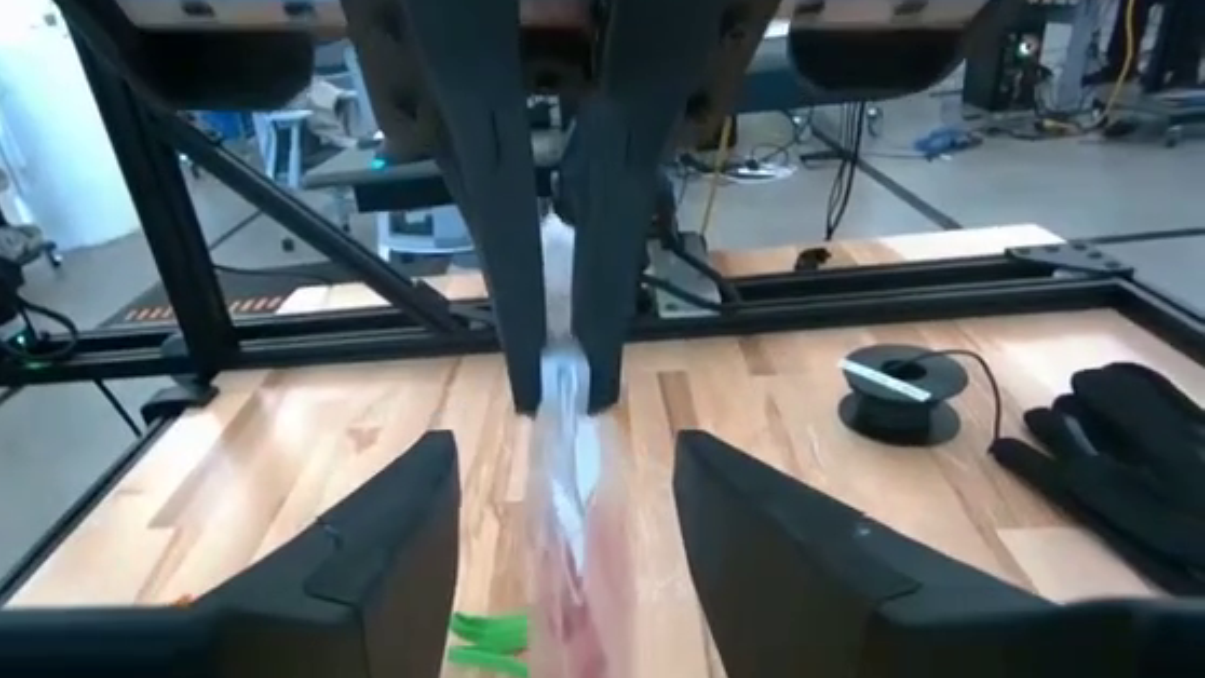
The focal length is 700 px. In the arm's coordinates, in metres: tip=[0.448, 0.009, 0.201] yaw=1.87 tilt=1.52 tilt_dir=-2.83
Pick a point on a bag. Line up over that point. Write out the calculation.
Bag: pixel (569, 497)
Where the gripper would land: (582, 513)
Gap right in the image ≈ -0.001 m
Gap up in the image ≈ 0.003 m
Image right, in the arm's axes = (cos(yaw), sin(yaw)) = (cos(1.87), sin(1.87)) = (-0.295, 0.956)
Image up, in the arm's axes = (-sin(yaw), cos(yaw)) = (-0.956, -0.295)
Move = gap right · image right + gap up · image up = -0.001 · (-0.295, 0.956) + 0.003 · (-0.956, -0.295) = (-0.003, -0.002) m
New position = tip + move = (0.448, 0.009) + (-0.003, -0.002) = (0.445, 0.007) m
Length of the move = √((-0.003)² + (-0.002)²) = 0.004 m
Already lined up (within 0.02 m)? 0.004 < 0.02, so yes
